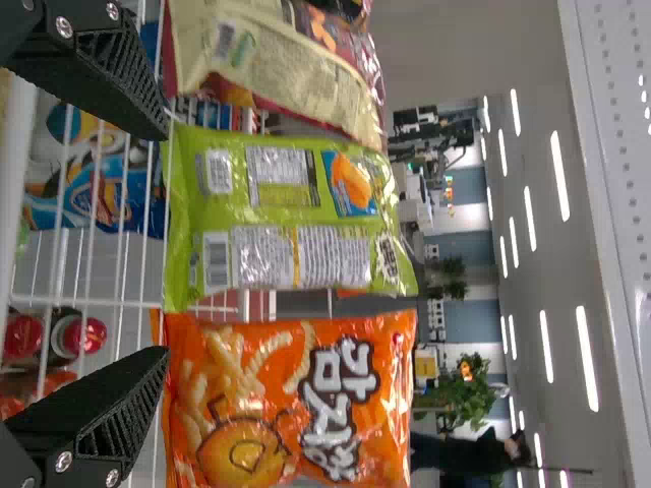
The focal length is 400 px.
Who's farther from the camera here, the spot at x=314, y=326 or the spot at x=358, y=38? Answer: the spot at x=358, y=38
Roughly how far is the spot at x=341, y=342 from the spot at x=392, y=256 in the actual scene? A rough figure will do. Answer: 104mm
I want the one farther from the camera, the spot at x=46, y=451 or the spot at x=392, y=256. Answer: the spot at x=392, y=256
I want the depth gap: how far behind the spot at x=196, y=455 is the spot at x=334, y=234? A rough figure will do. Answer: 75mm
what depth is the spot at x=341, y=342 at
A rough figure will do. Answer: 338mm
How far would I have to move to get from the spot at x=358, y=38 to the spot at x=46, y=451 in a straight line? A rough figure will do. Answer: 462mm
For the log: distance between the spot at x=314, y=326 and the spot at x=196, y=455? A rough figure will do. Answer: 129mm
